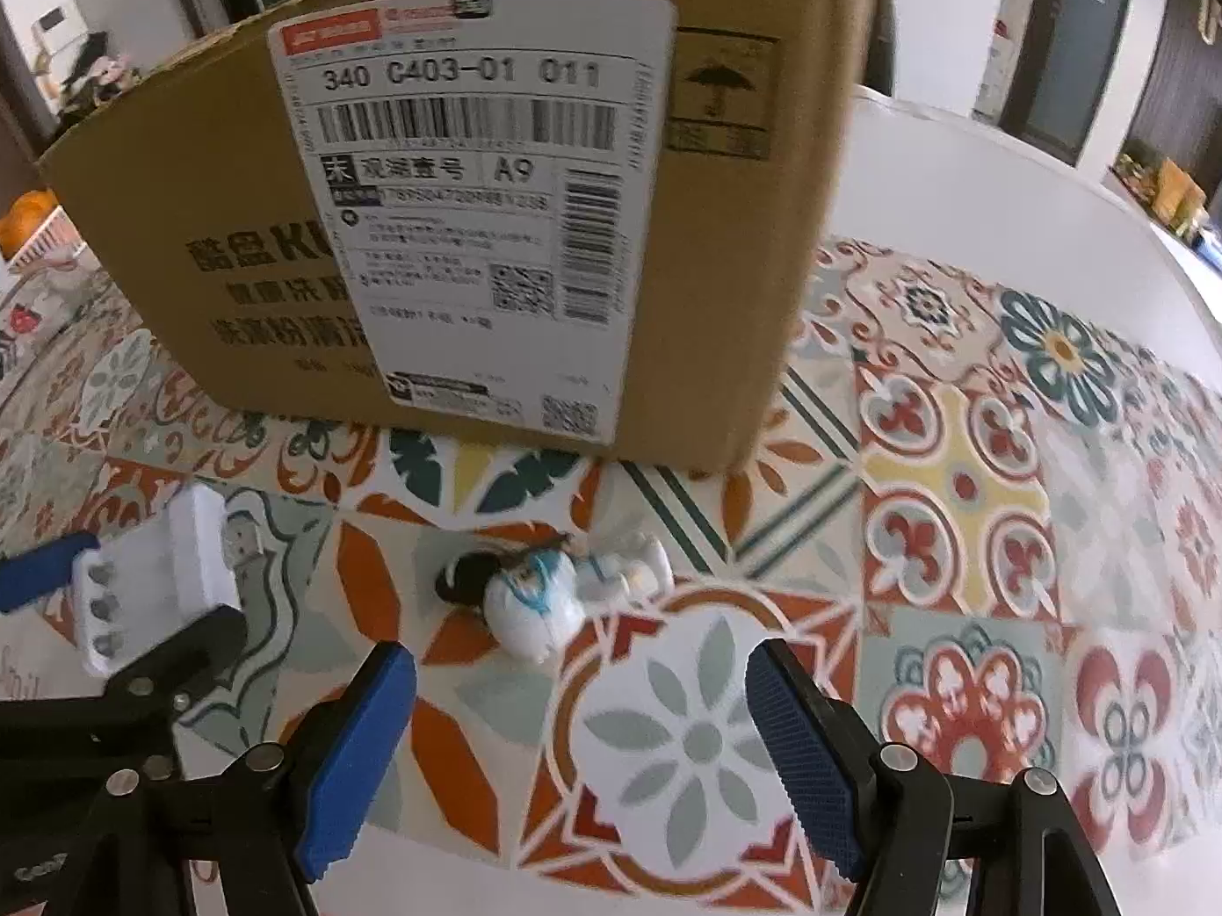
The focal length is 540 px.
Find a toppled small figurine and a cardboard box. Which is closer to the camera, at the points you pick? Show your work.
Toppled small figurine: pixel (535, 600), depth ≈ 13.7 cm
Cardboard box: pixel (184, 183), depth ≈ 9.3 cm
Comparison: 9.3 < 13.7
Closer: cardboard box
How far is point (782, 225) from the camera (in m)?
0.09
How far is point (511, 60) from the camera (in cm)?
6.7
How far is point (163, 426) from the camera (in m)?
0.22
